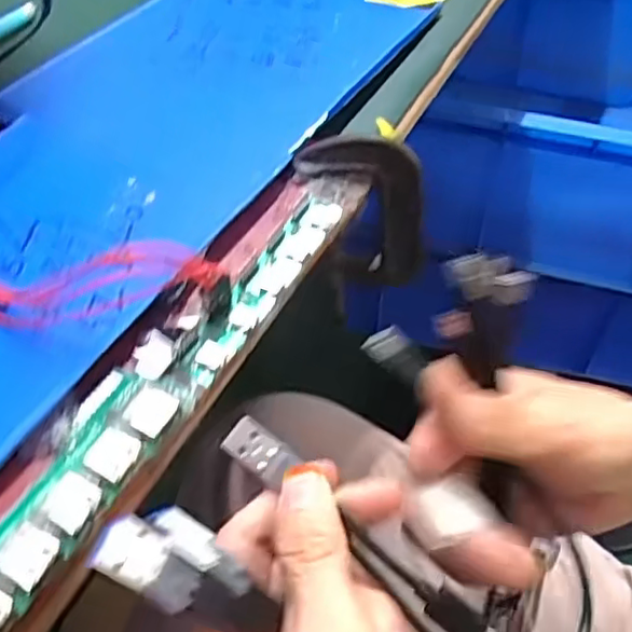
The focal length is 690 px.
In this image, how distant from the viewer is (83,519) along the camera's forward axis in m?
0.21

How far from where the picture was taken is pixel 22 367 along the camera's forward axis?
24.8 centimetres

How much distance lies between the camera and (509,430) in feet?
0.73

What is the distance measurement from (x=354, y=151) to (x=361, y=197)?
2.1 cm

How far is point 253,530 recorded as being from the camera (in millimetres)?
218

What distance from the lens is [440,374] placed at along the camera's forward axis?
22.3 cm

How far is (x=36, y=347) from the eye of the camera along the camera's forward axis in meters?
0.25

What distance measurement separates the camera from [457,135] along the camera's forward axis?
22.68 inches

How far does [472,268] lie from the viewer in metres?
0.22

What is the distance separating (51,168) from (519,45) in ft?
2.09

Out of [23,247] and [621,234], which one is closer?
[23,247]

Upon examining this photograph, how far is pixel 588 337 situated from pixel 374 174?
498mm

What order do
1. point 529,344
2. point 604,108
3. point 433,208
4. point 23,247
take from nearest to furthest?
point 23,247 < point 433,208 < point 529,344 < point 604,108

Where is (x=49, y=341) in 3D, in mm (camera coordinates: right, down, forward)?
(-93, 8, 253)

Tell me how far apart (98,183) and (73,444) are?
0.400 ft

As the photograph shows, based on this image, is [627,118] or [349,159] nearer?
[349,159]

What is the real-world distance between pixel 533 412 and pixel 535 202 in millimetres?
415

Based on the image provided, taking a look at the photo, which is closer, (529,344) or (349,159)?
(349,159)

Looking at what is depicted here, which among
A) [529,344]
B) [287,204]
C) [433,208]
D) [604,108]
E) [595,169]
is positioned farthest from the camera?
[604,108]

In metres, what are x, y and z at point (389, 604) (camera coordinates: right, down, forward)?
(0.023, 0.087, 0.214)

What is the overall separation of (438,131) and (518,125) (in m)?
0.07

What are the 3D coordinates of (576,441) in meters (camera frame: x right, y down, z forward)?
(0.087, 0.042, 0.227)

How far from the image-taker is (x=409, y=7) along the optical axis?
1.339 feet
